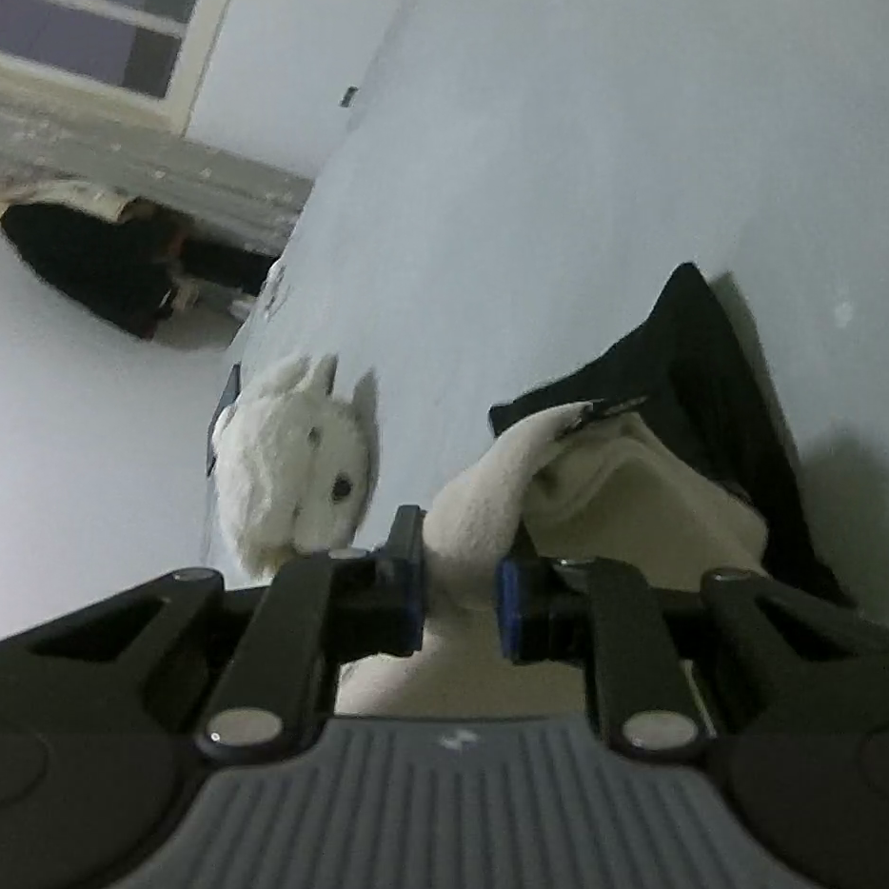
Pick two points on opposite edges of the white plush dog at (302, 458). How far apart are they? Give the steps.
Actual size ~ 13.7 cm
Edge pixels: (216, 493), (365, 433)
Size in the image = sqrt((365 - 216)**2 + (493 - 433)**2) = 161 px
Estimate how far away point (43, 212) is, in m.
2.308
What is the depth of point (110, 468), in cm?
216.2
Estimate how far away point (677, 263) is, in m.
0.289
